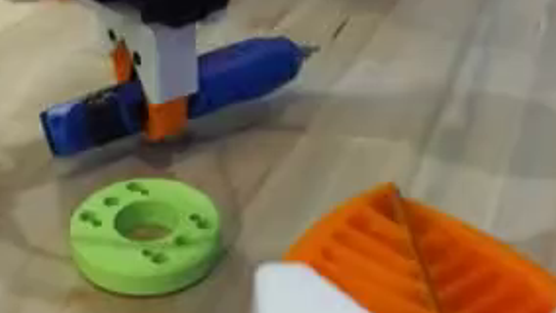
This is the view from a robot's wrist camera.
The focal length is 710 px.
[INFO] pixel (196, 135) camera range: 53.0 cm
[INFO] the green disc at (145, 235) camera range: 42.5 cm
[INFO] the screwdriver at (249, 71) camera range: 52.8 cm
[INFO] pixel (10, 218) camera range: 43.7 cm
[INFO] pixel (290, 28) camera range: 69.7 cm
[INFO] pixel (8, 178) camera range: 47.2 cm
